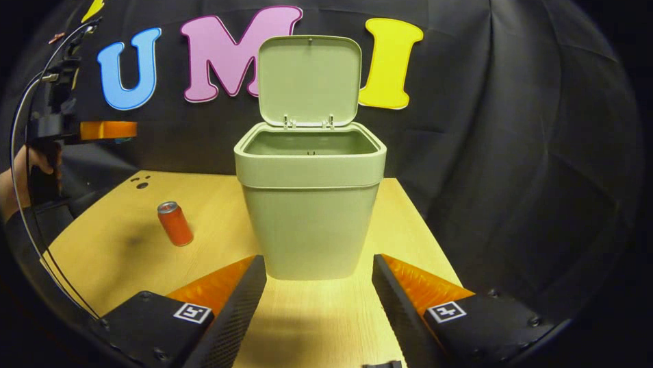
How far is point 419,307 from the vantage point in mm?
82

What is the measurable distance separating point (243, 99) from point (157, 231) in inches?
19.77

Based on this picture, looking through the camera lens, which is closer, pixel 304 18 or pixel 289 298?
pixel 289 298

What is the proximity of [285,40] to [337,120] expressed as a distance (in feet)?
0.687

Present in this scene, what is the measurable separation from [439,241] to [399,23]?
0.920 metres

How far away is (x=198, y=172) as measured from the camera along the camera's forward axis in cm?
78.6

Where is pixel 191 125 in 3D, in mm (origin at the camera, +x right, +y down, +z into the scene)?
(-447, -210, 604)

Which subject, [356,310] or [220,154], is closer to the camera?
[356,310]

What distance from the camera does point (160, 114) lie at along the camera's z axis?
551 millimetres

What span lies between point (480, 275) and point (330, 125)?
85.0 centimetres

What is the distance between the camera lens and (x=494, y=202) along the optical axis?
1.913ft

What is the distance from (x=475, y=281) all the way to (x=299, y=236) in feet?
2.674

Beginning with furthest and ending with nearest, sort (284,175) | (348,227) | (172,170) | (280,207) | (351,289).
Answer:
(172,170) > (351,289) > (348,227) > (280,207) > (284,175)

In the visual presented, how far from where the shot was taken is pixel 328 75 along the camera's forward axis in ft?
1.211

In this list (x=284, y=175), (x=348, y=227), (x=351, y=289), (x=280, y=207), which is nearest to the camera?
(x=284, y=175)

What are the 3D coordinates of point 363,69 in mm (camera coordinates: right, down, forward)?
(104, -346, 512)

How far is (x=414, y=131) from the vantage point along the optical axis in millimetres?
652

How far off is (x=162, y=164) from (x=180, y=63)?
0.501 metres

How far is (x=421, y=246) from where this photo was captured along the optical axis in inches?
19.68

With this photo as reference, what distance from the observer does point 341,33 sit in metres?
0.441

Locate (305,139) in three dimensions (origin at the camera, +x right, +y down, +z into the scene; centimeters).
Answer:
(-4.3, -10.3, 44.2)

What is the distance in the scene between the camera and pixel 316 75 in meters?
0.367

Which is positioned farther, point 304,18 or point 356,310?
point 304,18
